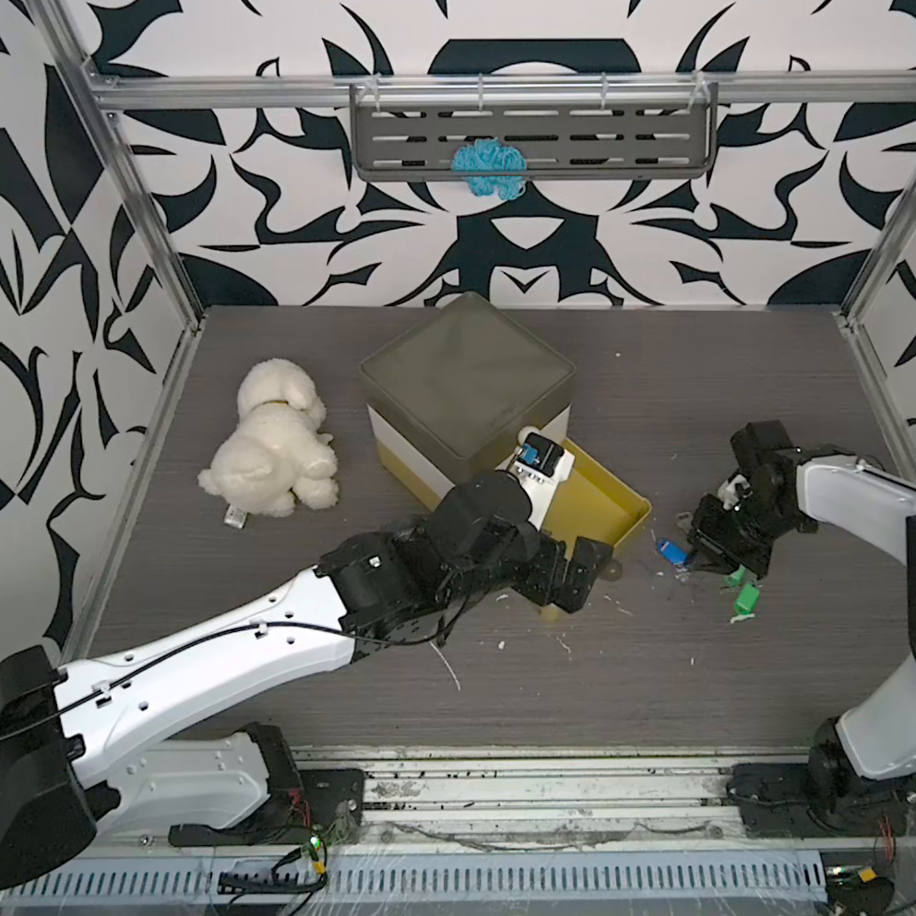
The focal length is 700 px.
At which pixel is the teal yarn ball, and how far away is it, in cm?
(484, 153), 92.7 cm
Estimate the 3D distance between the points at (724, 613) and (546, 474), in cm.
41.8
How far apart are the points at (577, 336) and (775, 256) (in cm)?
36.0
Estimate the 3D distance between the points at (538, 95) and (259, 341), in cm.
62.0
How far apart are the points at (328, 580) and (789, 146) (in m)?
0.905
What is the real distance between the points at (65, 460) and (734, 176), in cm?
103.9
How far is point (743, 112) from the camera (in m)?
0.995
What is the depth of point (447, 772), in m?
0.782
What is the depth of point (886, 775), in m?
0.637
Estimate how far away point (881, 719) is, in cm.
61.0
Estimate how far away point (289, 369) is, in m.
1.014
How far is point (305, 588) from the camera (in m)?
0.509
